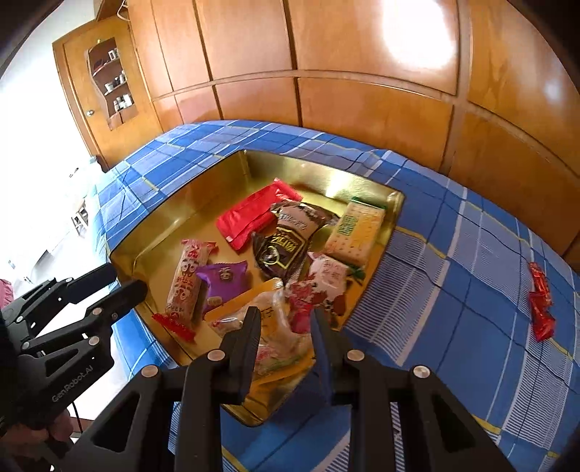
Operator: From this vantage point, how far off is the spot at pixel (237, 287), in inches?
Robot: 8.2 in
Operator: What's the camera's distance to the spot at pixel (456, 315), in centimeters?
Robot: 18.5 cm
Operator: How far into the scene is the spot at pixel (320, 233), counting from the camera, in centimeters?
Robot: 26.1 cm
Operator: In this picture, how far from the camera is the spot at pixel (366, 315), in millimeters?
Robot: 201 mm
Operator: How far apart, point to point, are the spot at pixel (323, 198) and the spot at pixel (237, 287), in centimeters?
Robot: 18.4 cm
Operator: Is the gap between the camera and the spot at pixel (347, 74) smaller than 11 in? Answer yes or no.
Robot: No
